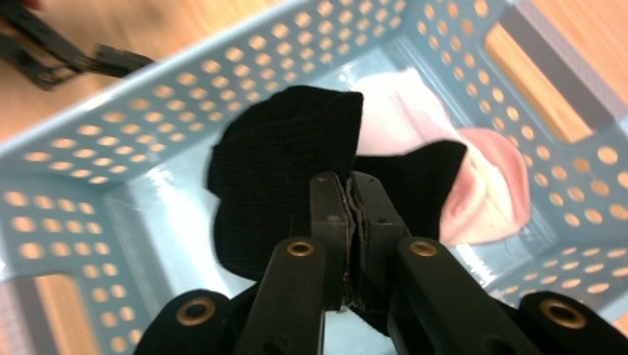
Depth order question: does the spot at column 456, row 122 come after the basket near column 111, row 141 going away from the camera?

Yes.

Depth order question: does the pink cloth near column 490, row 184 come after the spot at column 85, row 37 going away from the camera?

No.

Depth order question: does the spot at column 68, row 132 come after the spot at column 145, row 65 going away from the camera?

No.

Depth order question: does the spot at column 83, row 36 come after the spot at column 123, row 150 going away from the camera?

Yes.

